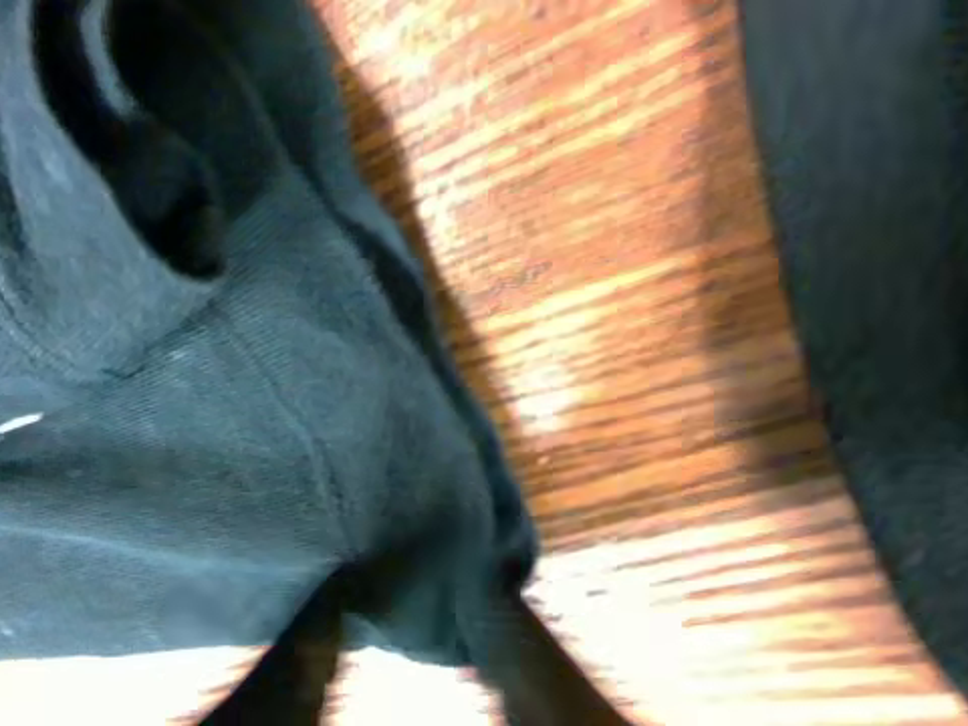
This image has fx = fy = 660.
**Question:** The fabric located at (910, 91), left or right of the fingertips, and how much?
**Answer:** 1.5 in right

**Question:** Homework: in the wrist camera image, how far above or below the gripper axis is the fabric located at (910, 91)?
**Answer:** 2.7 in up

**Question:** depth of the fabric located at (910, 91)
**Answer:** about 2.0 in

